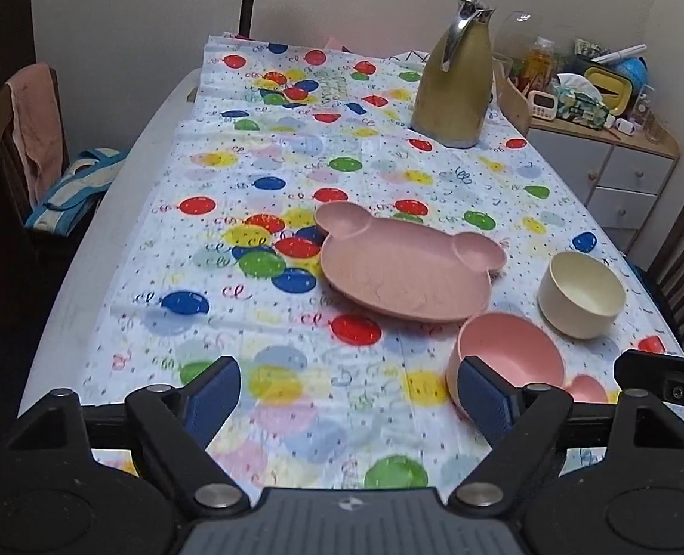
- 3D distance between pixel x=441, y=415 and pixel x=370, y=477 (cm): 9
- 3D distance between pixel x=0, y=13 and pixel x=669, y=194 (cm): 311
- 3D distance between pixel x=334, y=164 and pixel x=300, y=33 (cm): 57
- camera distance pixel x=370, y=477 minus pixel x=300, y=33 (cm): -68
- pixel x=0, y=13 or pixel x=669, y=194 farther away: pixel x=0, y=13
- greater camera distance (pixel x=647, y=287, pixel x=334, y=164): pixel x=647, y=287
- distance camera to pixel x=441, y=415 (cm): 39
